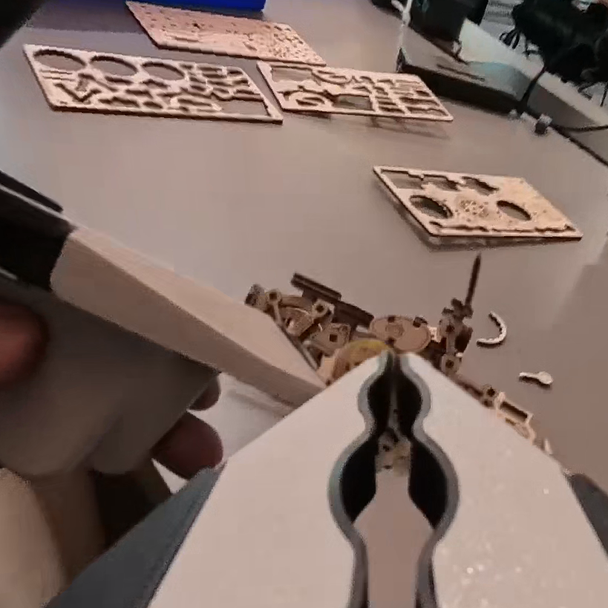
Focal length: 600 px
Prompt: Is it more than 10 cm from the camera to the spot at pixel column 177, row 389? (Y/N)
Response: Y

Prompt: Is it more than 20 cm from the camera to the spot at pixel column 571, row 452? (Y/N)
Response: Y

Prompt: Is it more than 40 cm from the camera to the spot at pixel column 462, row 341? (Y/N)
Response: N

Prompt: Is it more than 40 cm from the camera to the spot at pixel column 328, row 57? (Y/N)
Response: Y

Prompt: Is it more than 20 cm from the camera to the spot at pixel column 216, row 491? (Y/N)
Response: N

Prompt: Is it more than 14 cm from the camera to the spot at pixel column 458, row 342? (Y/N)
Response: Y

